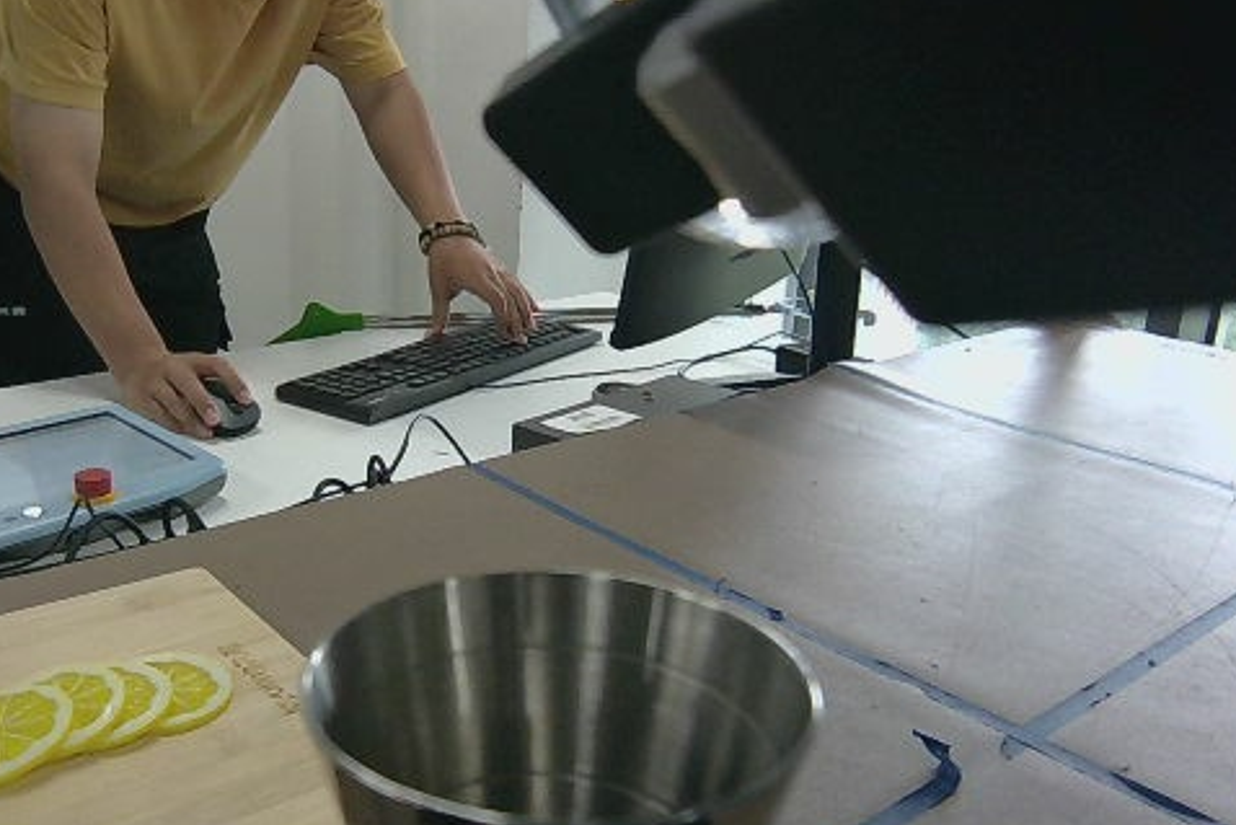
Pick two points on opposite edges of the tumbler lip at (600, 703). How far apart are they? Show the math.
True size ≈ 5.9 cm
Endpoints: (303, 703), (823, 703)
Size in pixels = 823 − 303 = 520 px
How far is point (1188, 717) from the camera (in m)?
0.54
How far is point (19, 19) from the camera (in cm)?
131.8
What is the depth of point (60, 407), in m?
1.24
